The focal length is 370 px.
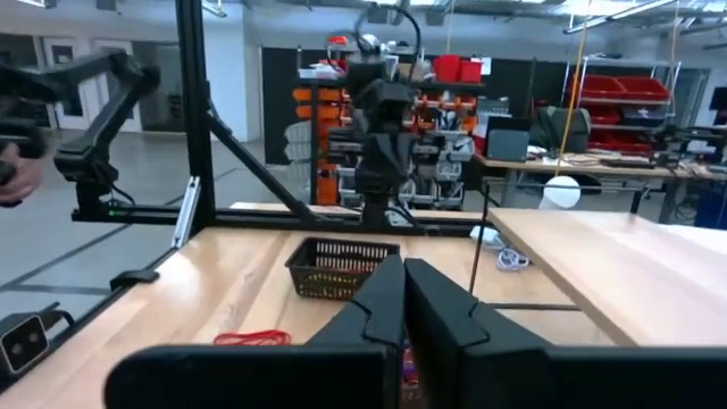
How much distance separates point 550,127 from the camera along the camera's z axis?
112.92 inches

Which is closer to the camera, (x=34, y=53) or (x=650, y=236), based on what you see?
(x=650, y=236)

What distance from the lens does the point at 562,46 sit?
406.9cm

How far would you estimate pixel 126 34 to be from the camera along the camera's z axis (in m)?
4.073

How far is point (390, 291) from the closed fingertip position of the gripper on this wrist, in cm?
3.0

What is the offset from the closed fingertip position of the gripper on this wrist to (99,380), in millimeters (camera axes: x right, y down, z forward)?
(-275, 154, 251)

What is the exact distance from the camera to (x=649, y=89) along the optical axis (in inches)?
144.53

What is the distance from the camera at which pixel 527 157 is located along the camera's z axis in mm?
2362

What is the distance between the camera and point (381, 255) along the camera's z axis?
599 millimetres

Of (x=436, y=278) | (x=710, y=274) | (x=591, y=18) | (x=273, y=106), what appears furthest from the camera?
(x=591, y=18)

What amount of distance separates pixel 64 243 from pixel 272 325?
2.927m

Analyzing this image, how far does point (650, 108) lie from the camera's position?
3682 mm

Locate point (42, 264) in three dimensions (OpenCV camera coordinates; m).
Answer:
(-2.026, 0.362, 2.280)

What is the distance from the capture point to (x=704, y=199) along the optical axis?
8.780 ft

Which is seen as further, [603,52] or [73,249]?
[603,52]

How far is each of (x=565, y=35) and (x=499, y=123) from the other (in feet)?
8.922

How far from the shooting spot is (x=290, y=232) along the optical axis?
0.766 meters

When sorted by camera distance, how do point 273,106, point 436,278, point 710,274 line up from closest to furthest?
point 436,278, point 710,274, point 273,106

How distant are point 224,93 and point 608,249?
4579mm

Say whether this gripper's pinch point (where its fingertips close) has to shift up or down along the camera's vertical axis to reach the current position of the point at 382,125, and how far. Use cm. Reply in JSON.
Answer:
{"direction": "up", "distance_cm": 13.6}

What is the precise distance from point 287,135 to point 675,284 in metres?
2.812

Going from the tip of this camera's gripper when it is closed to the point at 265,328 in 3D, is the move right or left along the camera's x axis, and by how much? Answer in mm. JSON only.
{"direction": "left", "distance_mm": 135}

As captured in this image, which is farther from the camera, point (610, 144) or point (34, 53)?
point (34, 53)

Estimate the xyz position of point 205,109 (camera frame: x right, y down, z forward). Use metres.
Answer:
(-0.314, -0.190, 0.716)

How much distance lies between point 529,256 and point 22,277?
2.792m

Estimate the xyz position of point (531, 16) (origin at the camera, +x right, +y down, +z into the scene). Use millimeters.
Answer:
(1835, -2107, 4041)

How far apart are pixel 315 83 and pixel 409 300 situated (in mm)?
2679
